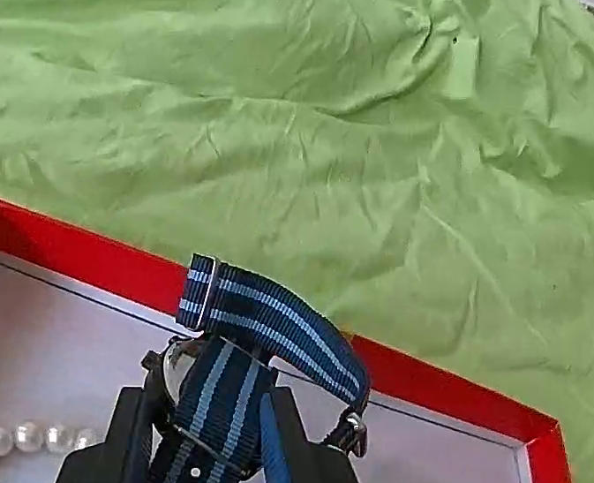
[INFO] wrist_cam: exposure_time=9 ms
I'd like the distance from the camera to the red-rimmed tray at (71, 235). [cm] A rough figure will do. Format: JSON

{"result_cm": 17}

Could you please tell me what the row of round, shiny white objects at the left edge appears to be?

It appears to be a string of pearl-like beads.

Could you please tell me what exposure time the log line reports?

The log line reports an exposure time of 9 ms.

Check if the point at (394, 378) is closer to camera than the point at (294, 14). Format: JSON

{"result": true}

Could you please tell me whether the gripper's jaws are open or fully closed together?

Open, with the jaws apart.

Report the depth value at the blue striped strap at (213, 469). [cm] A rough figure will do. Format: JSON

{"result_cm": 11}

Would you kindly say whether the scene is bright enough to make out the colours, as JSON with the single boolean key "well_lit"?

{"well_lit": true}

